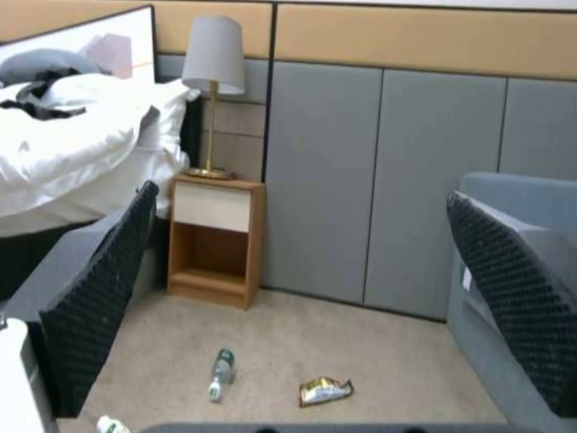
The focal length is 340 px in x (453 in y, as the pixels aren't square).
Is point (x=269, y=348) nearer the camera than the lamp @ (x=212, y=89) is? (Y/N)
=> Y
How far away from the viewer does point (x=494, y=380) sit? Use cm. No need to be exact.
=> around 112 cm
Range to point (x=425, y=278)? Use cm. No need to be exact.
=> around 171 cm
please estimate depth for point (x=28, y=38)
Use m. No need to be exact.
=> around 1.91 m
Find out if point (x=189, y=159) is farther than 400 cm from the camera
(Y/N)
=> N
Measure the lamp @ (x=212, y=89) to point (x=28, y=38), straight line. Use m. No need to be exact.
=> around 1.25 m
